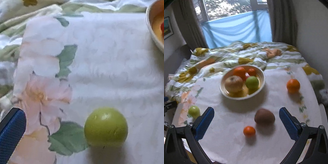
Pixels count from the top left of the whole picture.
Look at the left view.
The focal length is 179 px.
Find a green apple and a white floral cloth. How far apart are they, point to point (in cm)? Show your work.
Green apple: at (106, 127), depth ~ 19.1 cm
White floral cloth: at (132, 90), depth ~ 27.2 cm
Gap in the image plane ~ 5.0 cm
Depth gap = 27.2 - 19.1 = 8.1 cm
Distance = sqrt(gap in the image plane**2 + depth gap**2) = sqrt(5.0**2 + 8.1**2) = 9.5 cm
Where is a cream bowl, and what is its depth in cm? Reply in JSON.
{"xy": [163, 50], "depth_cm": 28.9}
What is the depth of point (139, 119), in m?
0.24
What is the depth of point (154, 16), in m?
0.36
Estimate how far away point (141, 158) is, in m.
0.21
